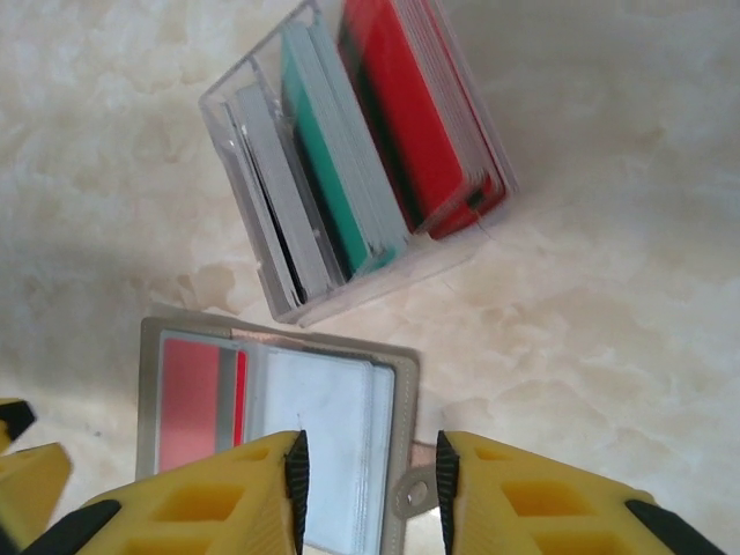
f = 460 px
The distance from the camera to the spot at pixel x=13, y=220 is 0.309 meters.
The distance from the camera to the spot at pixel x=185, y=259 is 0.257 meters.
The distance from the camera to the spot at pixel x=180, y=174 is 0.256 meters.
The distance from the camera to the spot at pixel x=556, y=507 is 0.070 meters.
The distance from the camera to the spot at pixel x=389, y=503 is 0.210 meters.
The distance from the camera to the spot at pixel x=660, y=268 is 0.175 meters.
